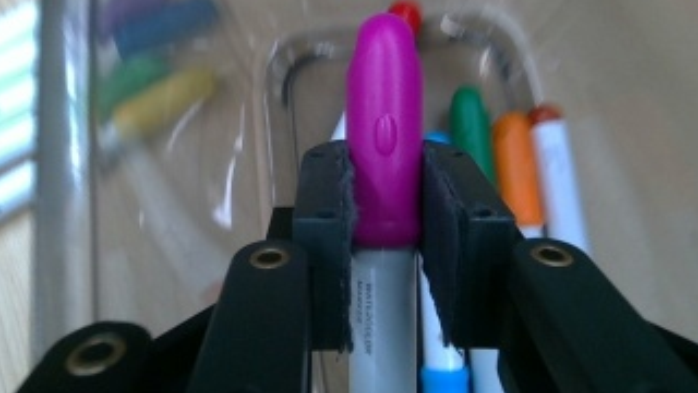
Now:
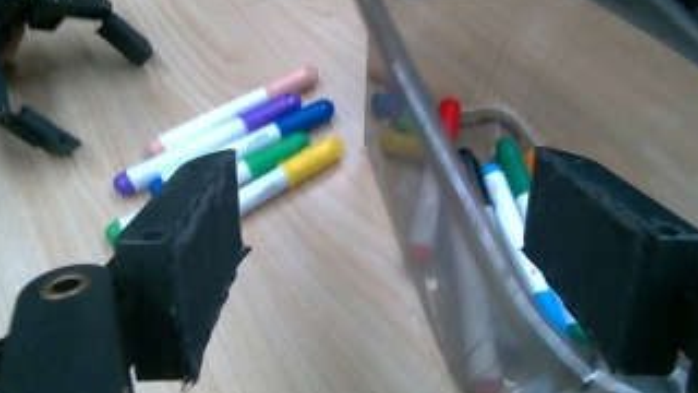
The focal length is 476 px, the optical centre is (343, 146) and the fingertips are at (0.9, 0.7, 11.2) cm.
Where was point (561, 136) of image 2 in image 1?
[584, 76]
